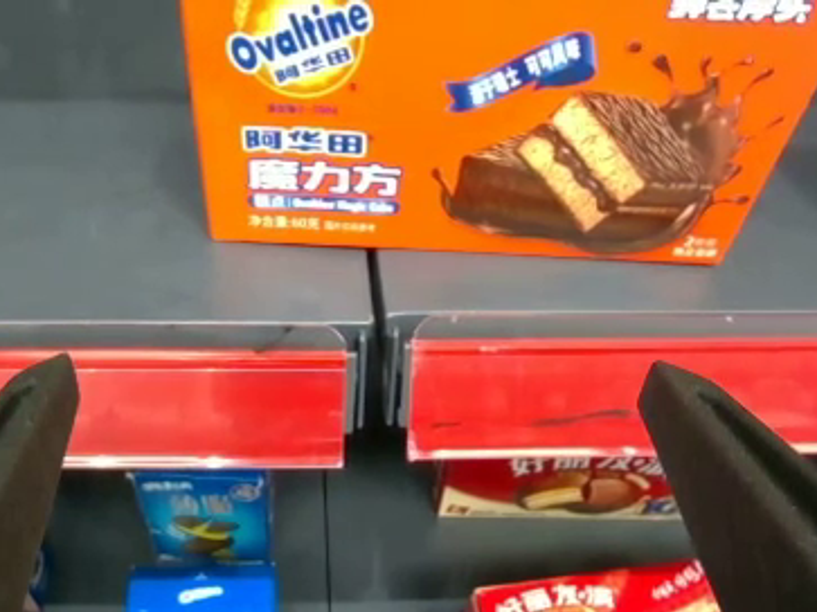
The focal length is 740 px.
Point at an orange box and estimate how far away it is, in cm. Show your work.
Pixel: (548, 127)
Edges: (199, 131), (791, 131)
Span in pixels = 791 - 199 = 592 px
Actual span: about 16.9 cm
Distance from the camera = focal length * actual span / span in pixels = 740 * 16.9 / 592 = 21.1 cm
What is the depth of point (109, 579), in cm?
60.3
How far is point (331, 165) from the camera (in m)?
0.227
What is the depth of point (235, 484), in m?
0.490
